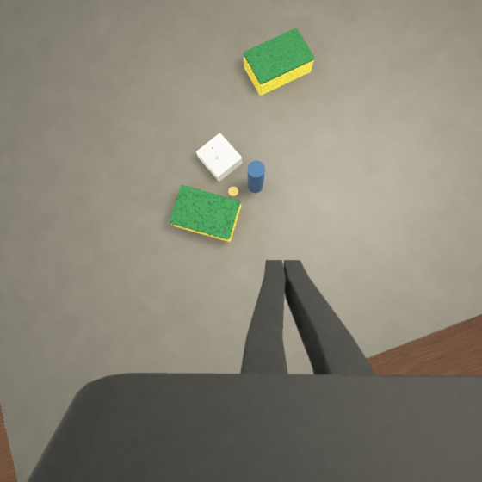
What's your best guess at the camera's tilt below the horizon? 81 deg
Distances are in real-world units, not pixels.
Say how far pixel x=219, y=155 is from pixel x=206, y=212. 10.8 cm
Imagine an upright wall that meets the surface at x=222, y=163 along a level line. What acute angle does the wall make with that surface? 89 deg
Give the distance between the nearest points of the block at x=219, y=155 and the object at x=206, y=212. 3.2 cm
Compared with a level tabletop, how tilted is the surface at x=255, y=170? 1 deg
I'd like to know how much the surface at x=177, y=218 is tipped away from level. 0 deg
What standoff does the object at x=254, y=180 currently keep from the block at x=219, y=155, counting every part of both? 3.5 cm
